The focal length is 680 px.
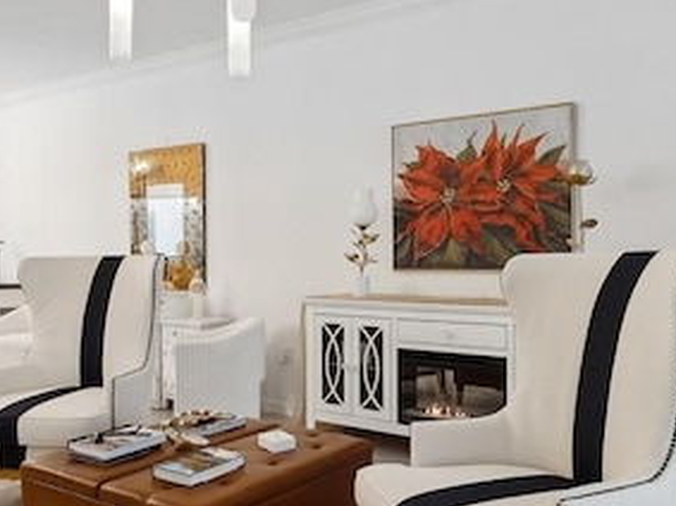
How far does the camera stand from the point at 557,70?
3540mm

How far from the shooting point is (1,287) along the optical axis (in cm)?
607

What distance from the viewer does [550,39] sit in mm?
3562

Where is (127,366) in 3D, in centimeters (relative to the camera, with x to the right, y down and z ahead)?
(-96, 53, 319)

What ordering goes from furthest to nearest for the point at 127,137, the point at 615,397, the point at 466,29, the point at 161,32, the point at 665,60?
the point at 127,137 > the point at 161,32 > the point at 466,29 > the point at 665,60 > the point at 615,397

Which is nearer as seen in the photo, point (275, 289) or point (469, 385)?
point (469, 385)

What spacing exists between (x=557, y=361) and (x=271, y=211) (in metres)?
2.96

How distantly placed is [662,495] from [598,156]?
2270 mm

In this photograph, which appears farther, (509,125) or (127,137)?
(127,137)

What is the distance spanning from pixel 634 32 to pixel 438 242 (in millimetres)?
1470

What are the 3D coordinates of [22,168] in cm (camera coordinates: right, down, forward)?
(-286, -76, 638)

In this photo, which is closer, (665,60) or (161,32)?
(665,60)

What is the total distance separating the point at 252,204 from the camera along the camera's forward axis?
4.80 meters

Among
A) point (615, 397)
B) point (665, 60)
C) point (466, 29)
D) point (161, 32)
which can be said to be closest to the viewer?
point (615, 397)

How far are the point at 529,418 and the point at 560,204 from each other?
5.70ft

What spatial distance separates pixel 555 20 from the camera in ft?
11.6

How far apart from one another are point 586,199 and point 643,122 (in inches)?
17.7

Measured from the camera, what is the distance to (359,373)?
147 inches

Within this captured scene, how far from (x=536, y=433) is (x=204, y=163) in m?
3.61

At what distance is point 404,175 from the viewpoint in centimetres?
407

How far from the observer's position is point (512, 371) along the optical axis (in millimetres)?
3171

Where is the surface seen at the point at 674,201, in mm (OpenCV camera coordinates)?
(1599, -240, 3187)

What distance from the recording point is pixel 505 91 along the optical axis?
12.2 ft
